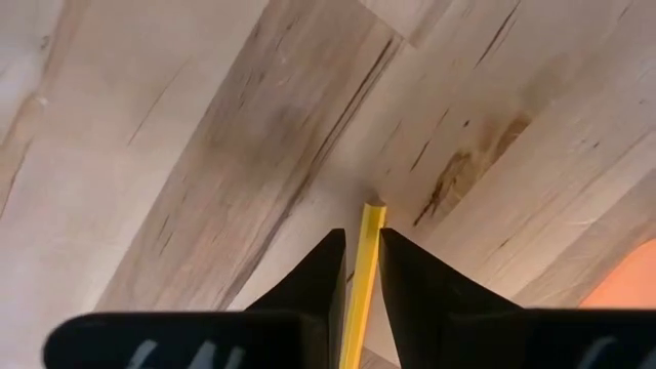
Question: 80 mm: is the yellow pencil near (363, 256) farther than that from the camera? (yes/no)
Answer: yes

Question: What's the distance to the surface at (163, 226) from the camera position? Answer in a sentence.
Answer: The surface at (163, 226) sits 128 mm from the camera.

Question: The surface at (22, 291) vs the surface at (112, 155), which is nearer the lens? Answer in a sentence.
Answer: Of the surface at (22, 291) and the surface at (112, 155), the camera is closer to the surface at (112, 155).

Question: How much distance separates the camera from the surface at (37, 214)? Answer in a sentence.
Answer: Relative to the camera, the surface at (37, 214) sits at a depth of 128 mm.

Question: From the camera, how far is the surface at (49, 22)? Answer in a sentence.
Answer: The picture puts the surface at (49, 22) at a depth of 104 mm.

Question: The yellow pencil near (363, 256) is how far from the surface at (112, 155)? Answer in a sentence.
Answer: The direct distance between the surface at (112, 155) and the yellow pencil near (363, 256) works out to 98 mm.

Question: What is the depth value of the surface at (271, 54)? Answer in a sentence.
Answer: By my estimate, the surface at (271, 54) is 106 mm from the camera.

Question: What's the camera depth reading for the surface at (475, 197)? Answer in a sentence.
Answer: From the viewpoint of this photo, the surface at (475, 197) is 120 mm away.

